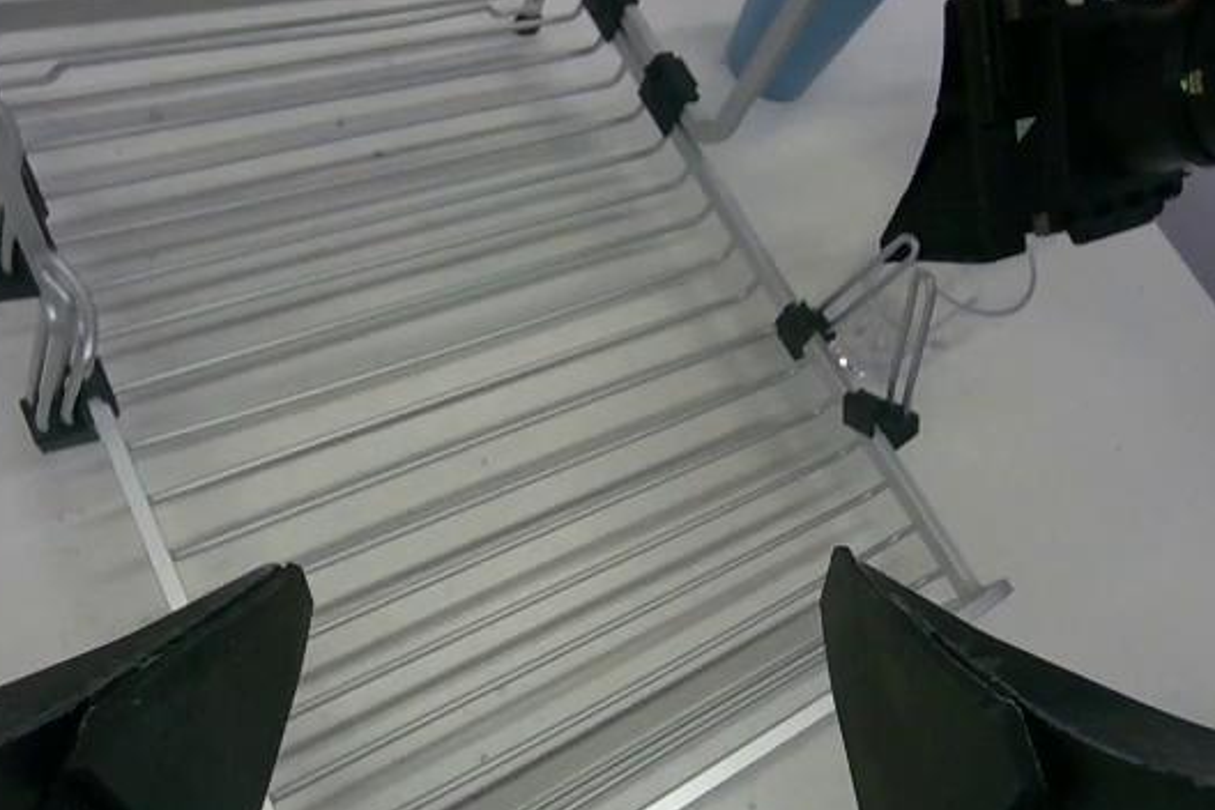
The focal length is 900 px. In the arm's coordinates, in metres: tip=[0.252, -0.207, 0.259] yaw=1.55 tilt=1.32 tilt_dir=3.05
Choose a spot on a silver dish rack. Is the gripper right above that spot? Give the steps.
Silver dish rack: pixel (431, 309)
Where the gripper would land: (402, 805)
Gap right in the picture ≈ -0.010 m (measured in the arm's xy plane; from this camera angle, the point appears right of the landing spot)
Gap up in the picture ≈ 0.237 m
Picture right, in the arm's axes = (cos(yaw), sin(yaw)) = (cos(1.55), sin(1.55)) = (0.021, 1.000)
Picture up, in the arm's axes = (-sin(yaw), cos(yaw)) = (-1.000, 0.021)
Move = gap right × picture right + gap up × picture up = -0.010 × (0.021, 1.000) + 0.237 × (-1.000, 0.021) = (-0.237, -0.005) m
Goal = tip + move = (0.252, -0.207) + (-0.237, -0.005) = (0.015, -0.212) m
Distance to move = √((-0.237)² + (-0.005)²) = 0.237 m
Lined up (within 0.02 m)? 0.237 ≥ 0.02, so no
